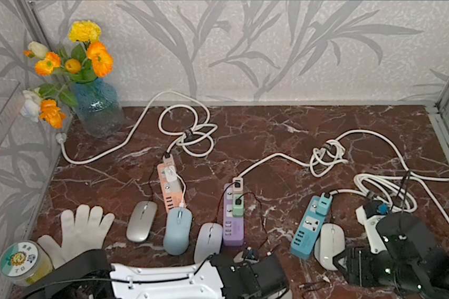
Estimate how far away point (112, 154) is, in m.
1.12
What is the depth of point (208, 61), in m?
1.16
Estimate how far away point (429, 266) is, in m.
0.56
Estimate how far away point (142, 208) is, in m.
0.97
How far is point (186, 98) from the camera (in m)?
1.22
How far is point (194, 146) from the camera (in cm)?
111.4
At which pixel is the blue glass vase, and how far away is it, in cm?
(98, 109), 107.6 cm
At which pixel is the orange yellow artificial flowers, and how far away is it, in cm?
(87, 59), 80.8 cm
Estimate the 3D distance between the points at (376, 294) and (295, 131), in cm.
49.6
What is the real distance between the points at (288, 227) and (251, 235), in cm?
9.5
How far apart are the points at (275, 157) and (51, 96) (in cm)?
59.5
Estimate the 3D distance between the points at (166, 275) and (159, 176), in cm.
52.9
